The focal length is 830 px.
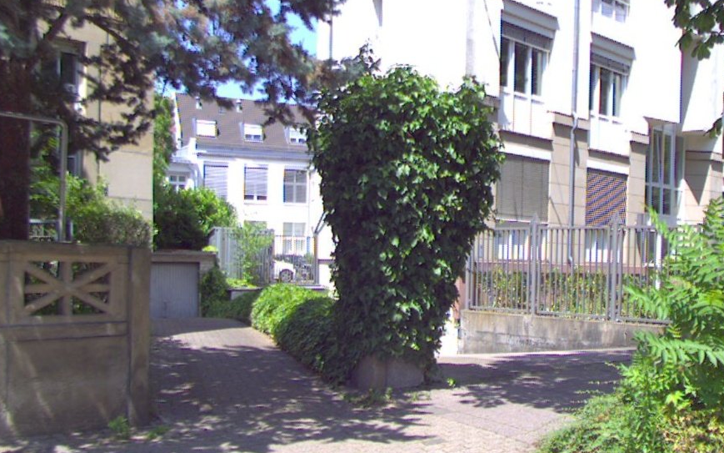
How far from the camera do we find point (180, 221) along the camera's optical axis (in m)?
36.2

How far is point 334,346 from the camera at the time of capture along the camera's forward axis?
8855 mm

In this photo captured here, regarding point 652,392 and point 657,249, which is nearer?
point 652,392

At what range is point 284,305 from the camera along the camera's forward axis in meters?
13.2

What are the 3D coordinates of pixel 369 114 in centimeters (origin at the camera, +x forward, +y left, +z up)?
(814, -9, 104)

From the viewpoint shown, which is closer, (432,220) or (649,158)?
(432,220)

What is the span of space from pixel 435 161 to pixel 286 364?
3564mm

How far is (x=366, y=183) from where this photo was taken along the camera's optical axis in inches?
315

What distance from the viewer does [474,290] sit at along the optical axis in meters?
18.5

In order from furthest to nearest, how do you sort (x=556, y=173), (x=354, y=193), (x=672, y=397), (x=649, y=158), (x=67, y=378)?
(x=649, y=158)
(x=556, y=173)
(x=354, y=193)
(x=67, y=378)
(x=672, y=397)

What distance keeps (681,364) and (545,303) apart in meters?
14.8

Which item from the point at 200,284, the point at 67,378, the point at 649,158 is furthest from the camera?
the point at 200,284

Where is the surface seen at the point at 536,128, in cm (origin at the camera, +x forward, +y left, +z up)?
(2050, -437, 234)

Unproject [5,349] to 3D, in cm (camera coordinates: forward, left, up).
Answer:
(604, 255, -85)

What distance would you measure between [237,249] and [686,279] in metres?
26.8

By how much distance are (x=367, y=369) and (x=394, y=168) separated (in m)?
1.98

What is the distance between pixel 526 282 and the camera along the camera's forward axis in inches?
679

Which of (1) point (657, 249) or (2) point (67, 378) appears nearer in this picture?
(2) point (67, 378)

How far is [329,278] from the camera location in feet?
29.4

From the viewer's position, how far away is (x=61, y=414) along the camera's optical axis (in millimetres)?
6279

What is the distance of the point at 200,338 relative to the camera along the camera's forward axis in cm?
1339

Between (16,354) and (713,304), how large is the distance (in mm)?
4954

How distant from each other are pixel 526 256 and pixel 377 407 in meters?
13.1
